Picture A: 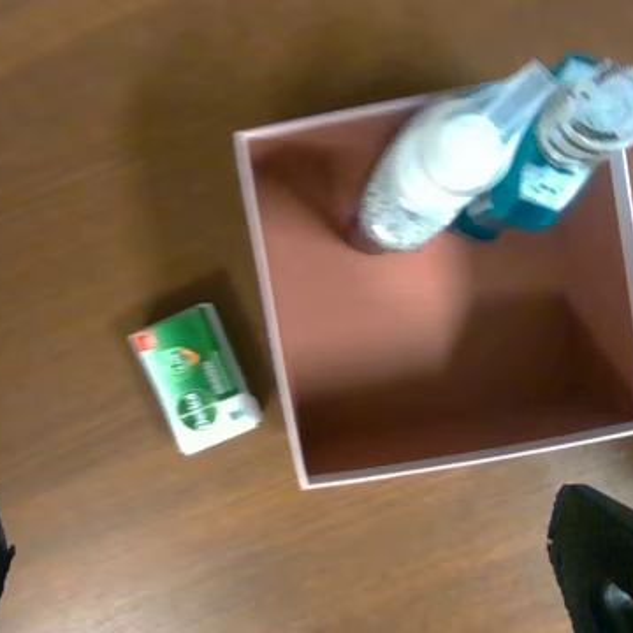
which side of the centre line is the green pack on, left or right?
left

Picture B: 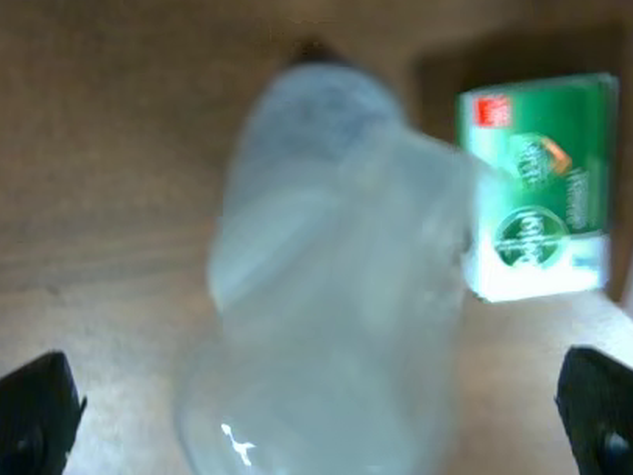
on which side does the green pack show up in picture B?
right

